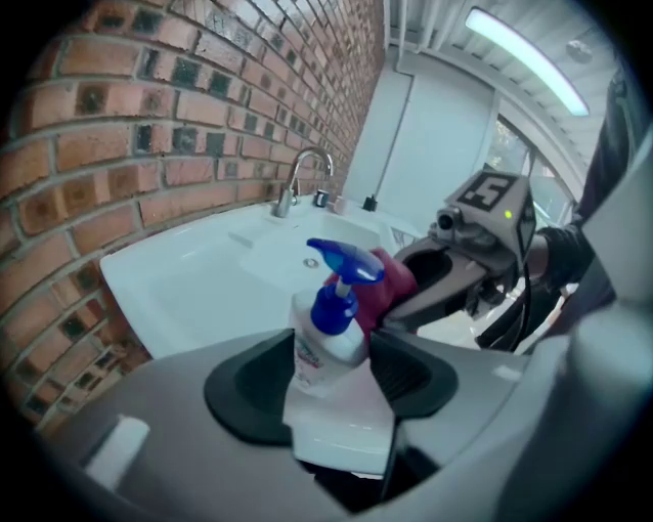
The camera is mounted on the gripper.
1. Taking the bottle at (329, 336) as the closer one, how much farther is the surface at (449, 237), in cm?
4.6 centimeters.
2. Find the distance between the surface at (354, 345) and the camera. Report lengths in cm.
8.9 centimeters.
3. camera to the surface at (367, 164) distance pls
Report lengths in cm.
148.4 centimeters.
